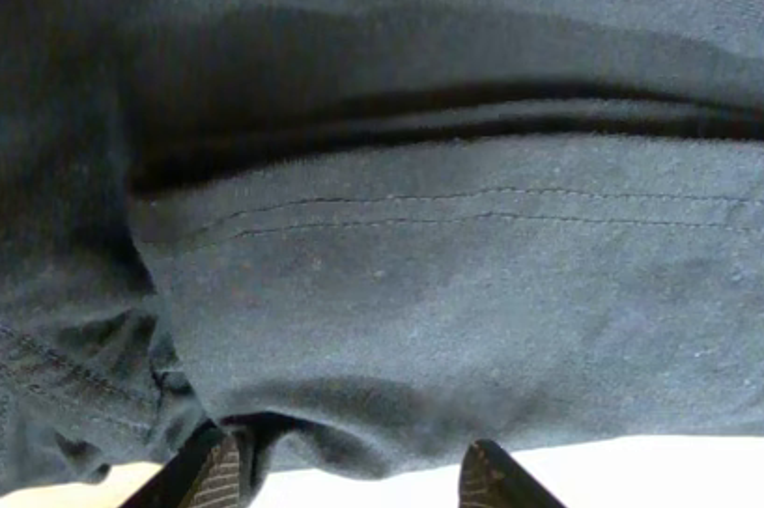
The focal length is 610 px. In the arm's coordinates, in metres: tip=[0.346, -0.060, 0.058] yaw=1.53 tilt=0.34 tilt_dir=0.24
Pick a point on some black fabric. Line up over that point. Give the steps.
Black fabric: pixel (382, 187)
Going straight down, the gripper lands at: (330, 277)
Offset right in the picture ≈ 0.010 m
Offset up in the picture ≈ 0.019 m
Picture right, in the arm's axes = (cos(yaw), sin(yaw)) = (cos(1.53), sin(1.53)) = (0.041, 0.999)
Picture up, in the arm's axes = (-sin(yaw), cos(yaw)) = (-0.999, 0.041)
Move = offset right × picture right + offset up × picture up = 0.010 × (0.041, 0.999) + 0.019 × (-0.999, 0.041) = (-0.019, 0.011) m
Target = tip + move = (0.346, -0.060) + (-0.019, 0.011) = (0.327, -0.049) m
Length of the move = √((-0.019)² + 0.011²) = 0.022 m
Lined up to begin with (within 0.02 m)? 0.022 ≥ 0.02, so no
